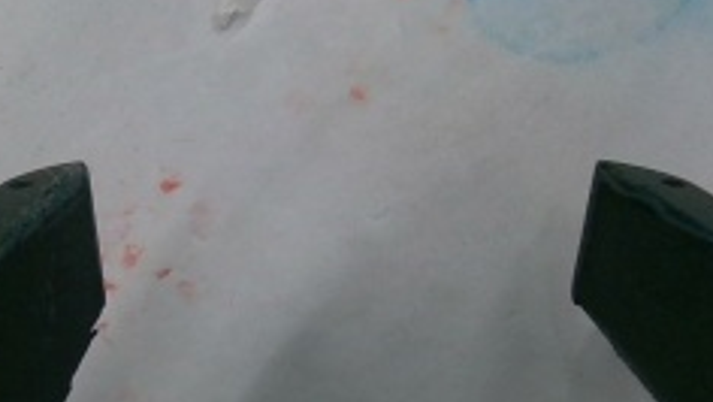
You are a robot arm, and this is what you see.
### how far is it the spot at (x=590, y=321) to the spot at (x=149, y=128)
Use cm.
10.3 cm

### What distance is the spot at (x=590, y=321) from the camera at (cm)?
11.0 cm

### How much distance separates the camera from the spot at (x=13, y=391) (cm)?
7.3 cm

### Compute the depth of the spot at (x=149, y=128) in camera coordinates. Use cm.
15.2 cm

### Where along the depth axis is the spot at (x=140, y=267), counting from the camera (cm)?
13.4 cm

### What distance is the spot at (x=466, y=288) from the camera at (cm)?
11.7 cm

### depth of the spot at (x=436, y=22)
Use cm.
14.8 cm

### How far is the spot at (x=530, y=300) from me, looking through this camera (cm)?
11.4 cm

